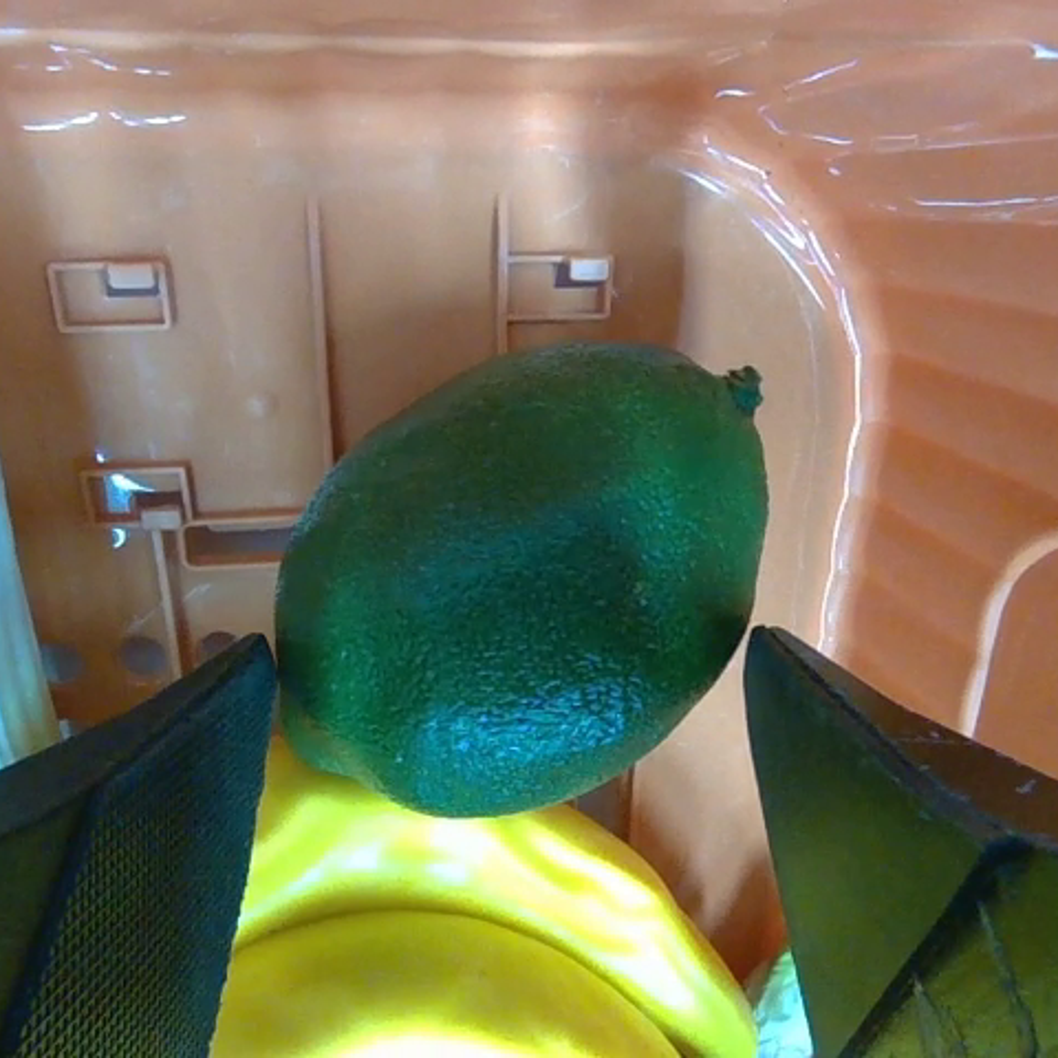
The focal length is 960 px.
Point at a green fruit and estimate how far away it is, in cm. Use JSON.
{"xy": [523, 560], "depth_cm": 12.0}
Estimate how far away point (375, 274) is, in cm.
16.4
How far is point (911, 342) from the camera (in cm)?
17.1
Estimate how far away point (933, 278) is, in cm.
15.6
